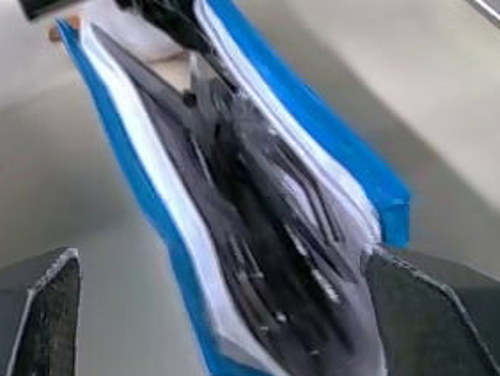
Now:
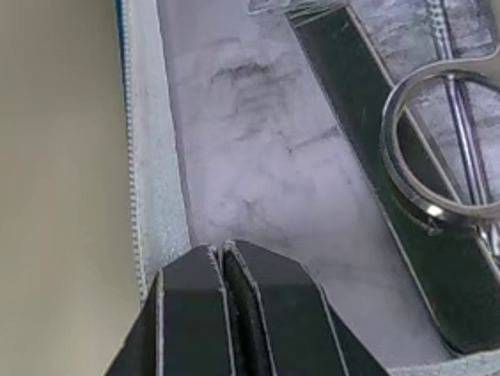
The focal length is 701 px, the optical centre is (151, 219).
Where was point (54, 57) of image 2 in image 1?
hidden
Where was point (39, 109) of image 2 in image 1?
out of view
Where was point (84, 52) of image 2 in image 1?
hidden
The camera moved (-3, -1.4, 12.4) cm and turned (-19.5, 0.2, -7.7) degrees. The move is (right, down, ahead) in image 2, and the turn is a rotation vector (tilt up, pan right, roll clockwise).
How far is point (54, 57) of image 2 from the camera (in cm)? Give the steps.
Match in image 1: hidden, so can't triangulate
Depth ≈ 13.5 cm
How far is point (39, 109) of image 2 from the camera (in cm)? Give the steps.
Match in image 1: out of view, so can't triangulate
Depth ≈ 13.2 cm
